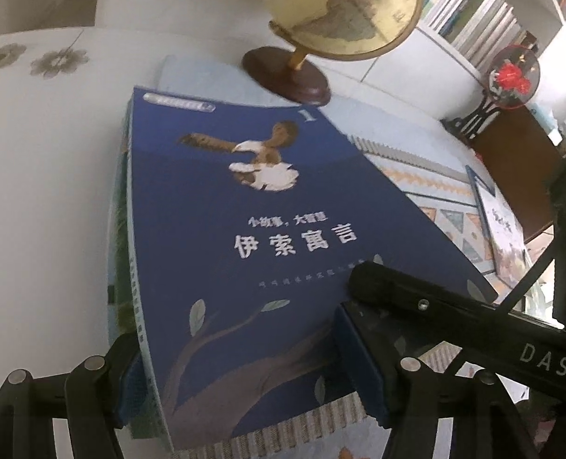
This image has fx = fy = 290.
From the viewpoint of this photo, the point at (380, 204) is 0.175 m away.
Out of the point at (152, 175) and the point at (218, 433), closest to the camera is the point at (218, 433).
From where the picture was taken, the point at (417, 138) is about 0.487 m away.
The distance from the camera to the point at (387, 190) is 0.187 m.
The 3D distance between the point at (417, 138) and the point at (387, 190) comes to 0.382 m.
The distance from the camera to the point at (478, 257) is 0.376 m.
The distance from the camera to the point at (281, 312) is 0.116 m.
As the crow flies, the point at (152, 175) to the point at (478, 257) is 0.453 m.
